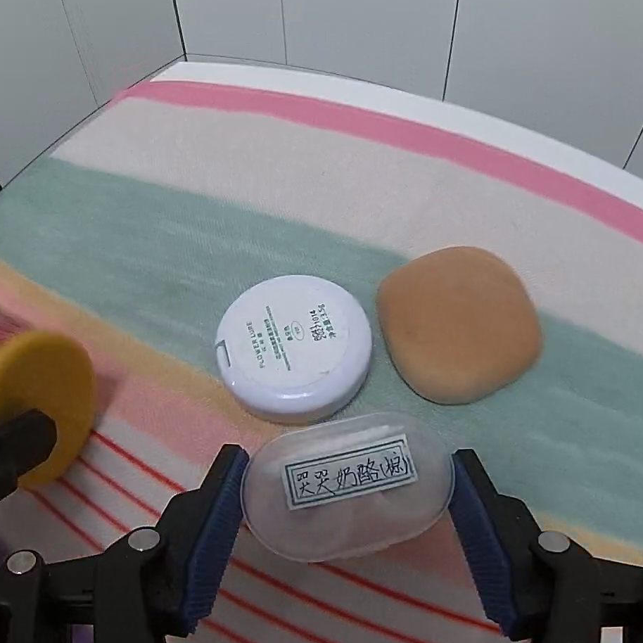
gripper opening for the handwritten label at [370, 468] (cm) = 1.2
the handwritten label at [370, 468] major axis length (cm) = 3.4
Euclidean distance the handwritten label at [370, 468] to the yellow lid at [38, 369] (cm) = 10.5
